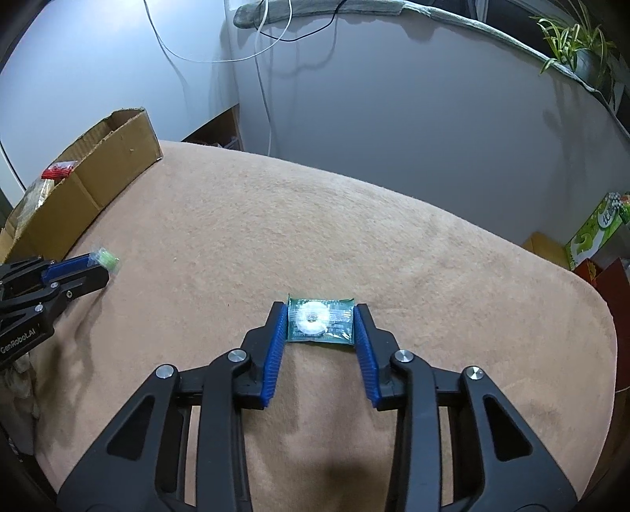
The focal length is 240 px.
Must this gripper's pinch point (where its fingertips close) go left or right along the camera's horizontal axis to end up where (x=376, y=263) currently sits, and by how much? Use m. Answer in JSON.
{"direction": "right", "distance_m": 0.035}

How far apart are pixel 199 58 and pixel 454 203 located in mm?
771

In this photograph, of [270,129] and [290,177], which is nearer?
[290,177]

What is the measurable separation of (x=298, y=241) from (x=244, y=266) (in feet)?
0.12

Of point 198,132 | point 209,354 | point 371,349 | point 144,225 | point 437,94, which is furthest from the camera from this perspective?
point 198,132

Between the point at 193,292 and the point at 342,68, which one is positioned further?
the point at 342,68

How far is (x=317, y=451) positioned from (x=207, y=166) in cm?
23.7

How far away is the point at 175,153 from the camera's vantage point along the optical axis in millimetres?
228

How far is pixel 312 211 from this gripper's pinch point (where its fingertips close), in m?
0.07

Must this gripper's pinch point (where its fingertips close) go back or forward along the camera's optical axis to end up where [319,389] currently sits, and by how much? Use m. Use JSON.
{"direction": "back", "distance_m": 0.025}

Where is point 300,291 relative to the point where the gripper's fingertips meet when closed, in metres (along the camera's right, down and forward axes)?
(-0.010, -0.013, 0.005)

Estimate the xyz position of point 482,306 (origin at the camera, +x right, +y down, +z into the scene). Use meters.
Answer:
(0.105, 0.036, 0.124)

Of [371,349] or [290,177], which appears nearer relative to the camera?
[371,349]

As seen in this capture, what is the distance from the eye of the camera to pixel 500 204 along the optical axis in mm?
494

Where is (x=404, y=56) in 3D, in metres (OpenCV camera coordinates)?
(0.181, -0.398, 0.359)

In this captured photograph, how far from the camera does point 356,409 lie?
3.84 inches

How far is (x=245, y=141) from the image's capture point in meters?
0.75

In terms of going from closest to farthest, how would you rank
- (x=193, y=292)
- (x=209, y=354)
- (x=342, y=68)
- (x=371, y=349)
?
1. (x=371, y=349)
2. (x=209, y=354)
3. (x=193, y=292)
4. (x=342, y=68)

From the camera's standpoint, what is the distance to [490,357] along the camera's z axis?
0.10 meters

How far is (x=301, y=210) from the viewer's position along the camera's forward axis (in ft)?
0.56

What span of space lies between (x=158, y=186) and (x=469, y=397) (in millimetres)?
268

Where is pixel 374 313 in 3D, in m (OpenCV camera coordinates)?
(0.031, 0.035, 0.126)

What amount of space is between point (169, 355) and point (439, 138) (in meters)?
0.60

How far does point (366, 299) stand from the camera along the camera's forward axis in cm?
13.1

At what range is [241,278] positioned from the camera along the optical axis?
0.14m

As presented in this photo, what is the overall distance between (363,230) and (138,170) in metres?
0.24

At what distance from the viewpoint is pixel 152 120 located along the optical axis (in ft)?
1.30
